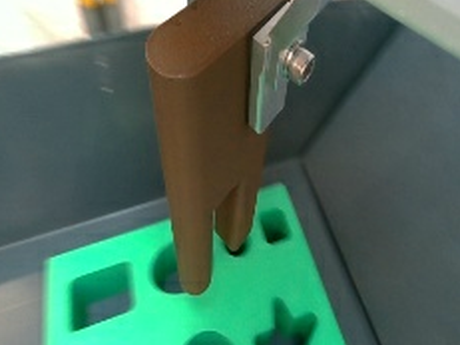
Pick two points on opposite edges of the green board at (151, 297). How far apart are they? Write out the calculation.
Real size ≈ 24.1 cm
Edges: (46, 297), (325, 297)
Size in pixels = 325 - 46 = 279 px
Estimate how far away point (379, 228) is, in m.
0.318
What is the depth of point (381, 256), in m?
0.312
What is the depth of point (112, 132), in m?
0.311
